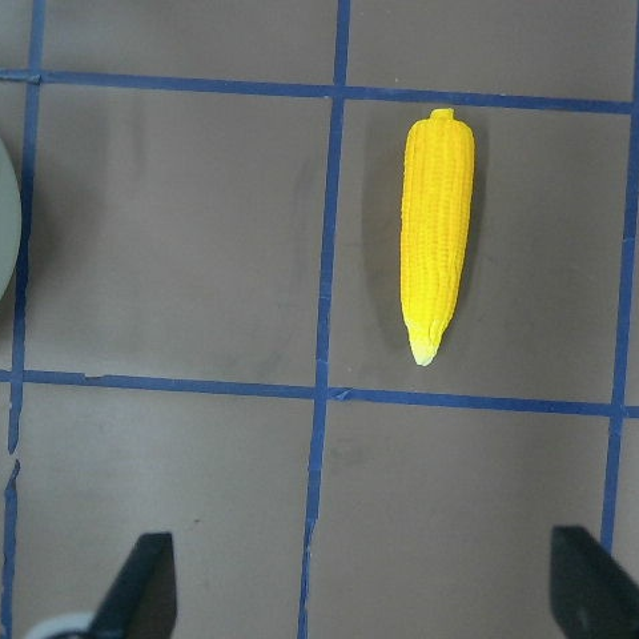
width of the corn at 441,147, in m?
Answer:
0.047m
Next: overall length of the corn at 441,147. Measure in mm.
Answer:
190mm
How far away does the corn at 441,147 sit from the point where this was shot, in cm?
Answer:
44.5cm
